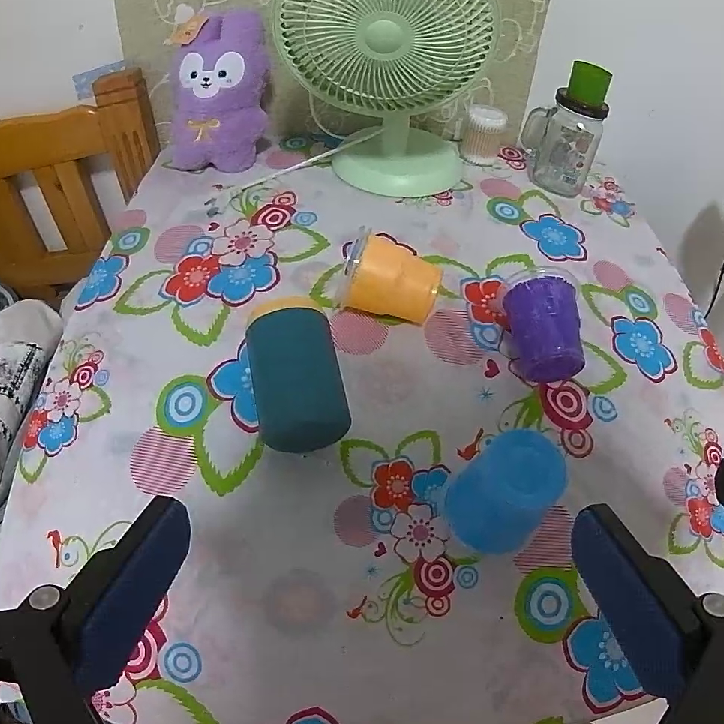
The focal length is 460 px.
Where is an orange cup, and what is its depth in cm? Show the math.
Position in the image: (387, 280)
Opposite edges: (346, 264), (436, 297)
Span in pixels = √((436 − 346)² + (297 − 264)²) = 96 px
Real span ≈ 7.9 cm
Distance from the camera = focal length × real span / span in pixels = 460 × 7.9 / 96 = 37.9 cm
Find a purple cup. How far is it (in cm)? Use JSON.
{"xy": [542, 296], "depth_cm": 35.9}
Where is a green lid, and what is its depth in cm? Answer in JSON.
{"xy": [587, 83], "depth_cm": 44.6}
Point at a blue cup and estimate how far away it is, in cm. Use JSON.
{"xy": [500, 500], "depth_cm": 24.3}
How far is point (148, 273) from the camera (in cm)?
44.0
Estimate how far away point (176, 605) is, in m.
0.261
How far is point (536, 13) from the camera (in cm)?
47.4
